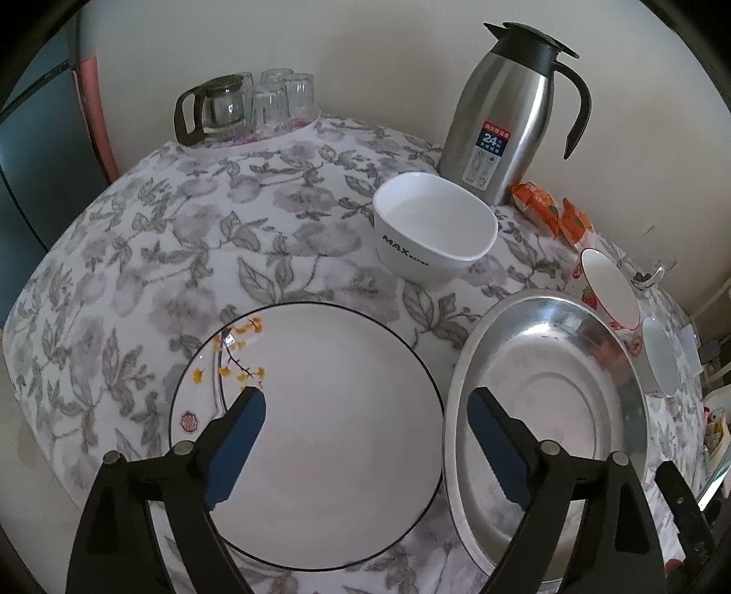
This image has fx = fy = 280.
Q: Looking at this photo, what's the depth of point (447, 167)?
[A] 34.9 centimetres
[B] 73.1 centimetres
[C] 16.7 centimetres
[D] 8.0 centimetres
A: [A] 34.9 centimetres
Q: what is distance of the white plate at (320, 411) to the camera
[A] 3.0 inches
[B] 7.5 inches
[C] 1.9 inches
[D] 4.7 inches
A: [B] 7.5 inches
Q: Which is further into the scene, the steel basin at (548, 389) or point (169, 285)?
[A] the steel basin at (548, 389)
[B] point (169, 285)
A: [B] point (169, 285)
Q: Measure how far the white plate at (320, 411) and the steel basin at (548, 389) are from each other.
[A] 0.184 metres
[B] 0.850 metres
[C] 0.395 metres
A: [A] 0.184 metres
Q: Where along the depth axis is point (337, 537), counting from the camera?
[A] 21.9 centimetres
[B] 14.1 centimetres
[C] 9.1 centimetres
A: [B] 14.1 centimetres
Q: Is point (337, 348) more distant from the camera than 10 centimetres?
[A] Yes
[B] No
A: [A] Yes
